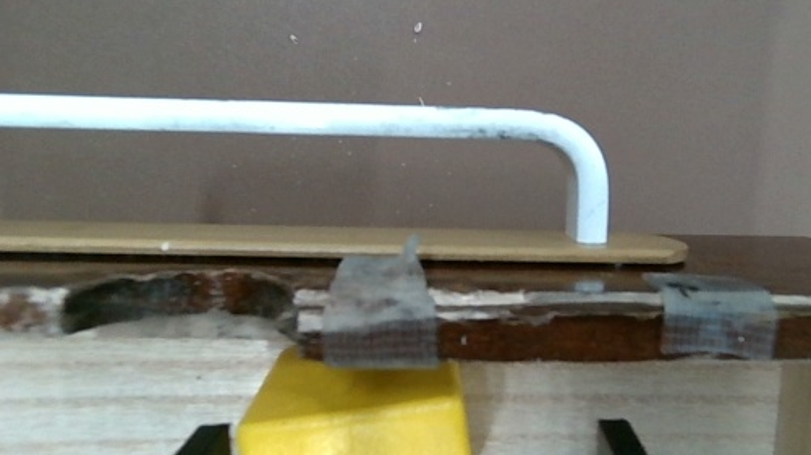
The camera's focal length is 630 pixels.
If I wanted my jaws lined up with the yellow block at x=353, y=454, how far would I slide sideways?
1.1 cm to the left.
